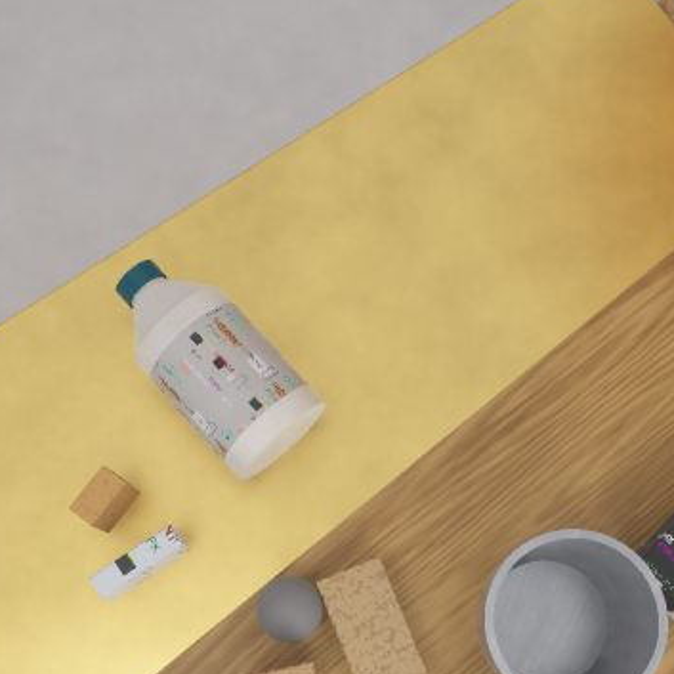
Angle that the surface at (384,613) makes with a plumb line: 90°
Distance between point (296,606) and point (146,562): 0.09 meters
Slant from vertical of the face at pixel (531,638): 90°
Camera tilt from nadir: 15°
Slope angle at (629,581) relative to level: 88°
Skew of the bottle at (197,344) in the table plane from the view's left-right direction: 48°
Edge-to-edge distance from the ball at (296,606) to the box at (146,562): 0.05 meters
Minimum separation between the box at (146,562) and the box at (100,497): 0.02 meters
